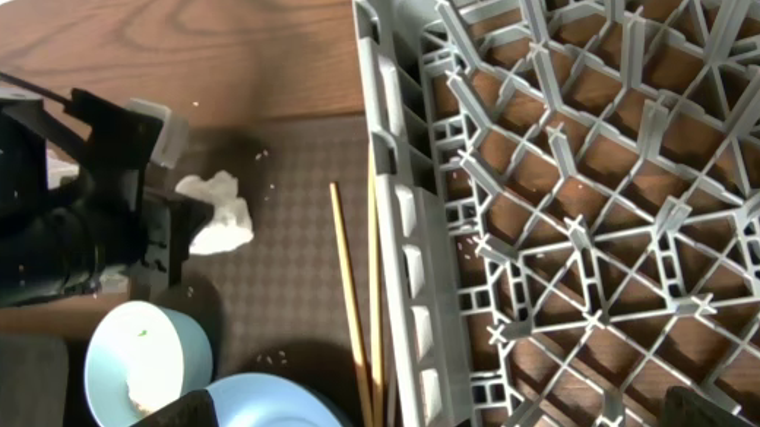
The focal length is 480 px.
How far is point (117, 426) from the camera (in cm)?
42.7
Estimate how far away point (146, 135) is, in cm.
33.0
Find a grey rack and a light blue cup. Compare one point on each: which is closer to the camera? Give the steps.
Grey rack: pixel (431, 38), depth ≈ 38.3 cm
Light blue cup: pixel (139, 322), depth ≈ 43.1 cm
Depths: 38.3 < 43.1
Closer: grey rack
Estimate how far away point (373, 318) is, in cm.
38.3
